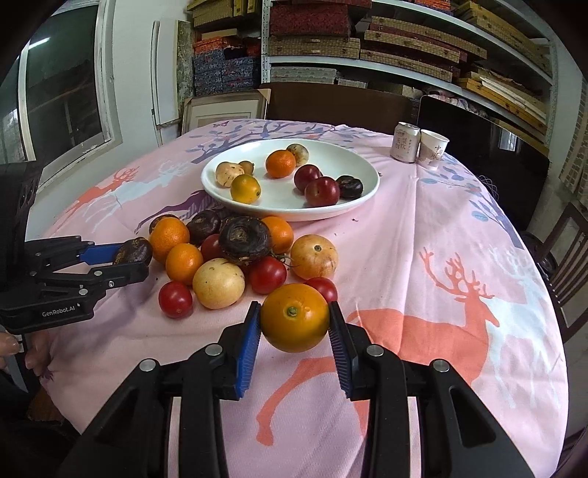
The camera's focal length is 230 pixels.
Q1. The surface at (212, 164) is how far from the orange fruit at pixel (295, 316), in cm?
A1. 30.4

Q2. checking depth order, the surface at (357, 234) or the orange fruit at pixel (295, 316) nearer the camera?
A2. orange fruit at pixel (295, 316)

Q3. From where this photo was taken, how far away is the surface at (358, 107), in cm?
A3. 104.2

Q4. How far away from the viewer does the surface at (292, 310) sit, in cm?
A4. 10.2

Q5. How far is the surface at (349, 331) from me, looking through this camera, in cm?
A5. 8.8

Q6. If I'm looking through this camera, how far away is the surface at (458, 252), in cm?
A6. 22.8

